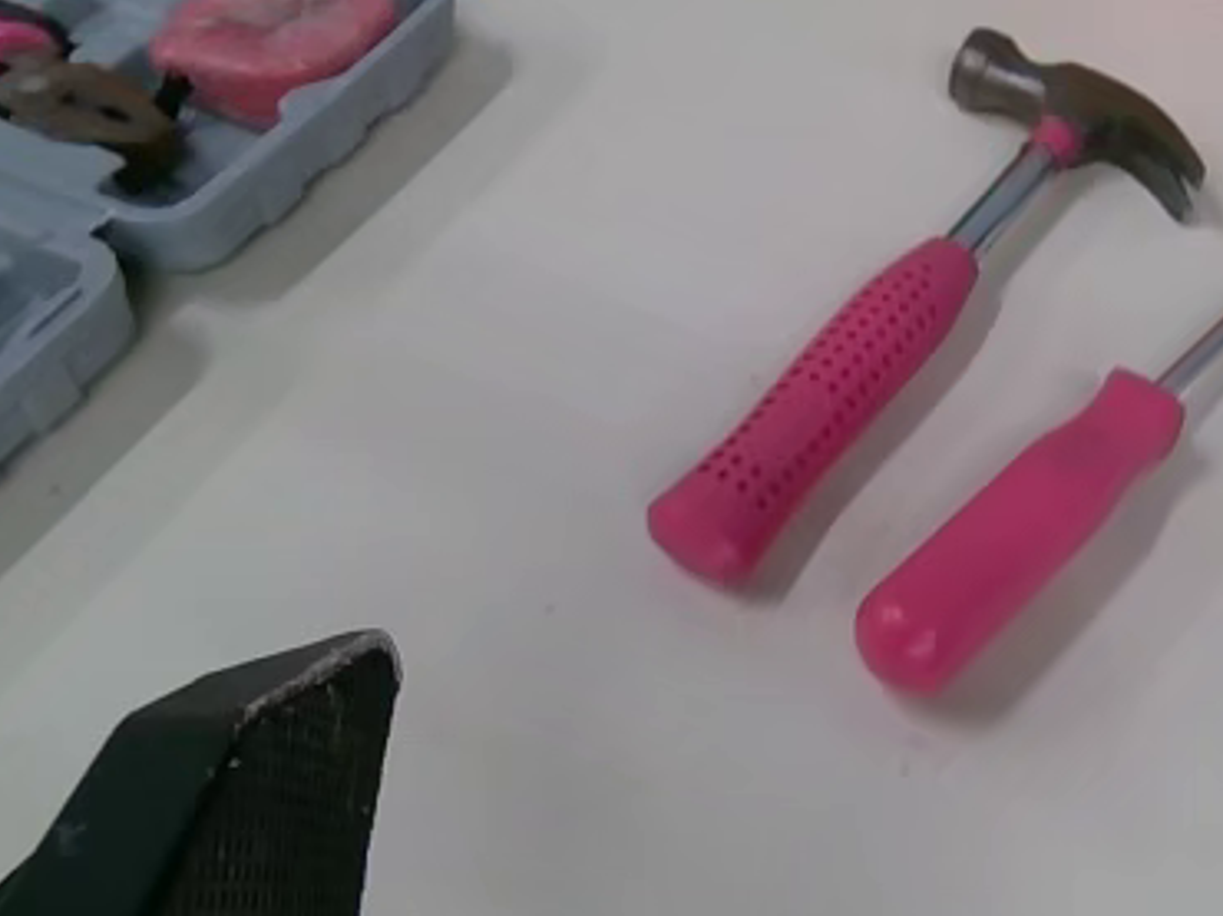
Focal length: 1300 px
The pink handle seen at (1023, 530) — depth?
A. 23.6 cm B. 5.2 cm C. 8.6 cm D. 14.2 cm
A
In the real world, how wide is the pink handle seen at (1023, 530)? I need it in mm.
20 mm.
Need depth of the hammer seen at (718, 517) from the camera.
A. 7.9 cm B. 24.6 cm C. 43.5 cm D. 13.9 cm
B
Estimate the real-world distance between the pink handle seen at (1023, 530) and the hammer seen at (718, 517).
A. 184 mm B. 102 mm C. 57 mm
C
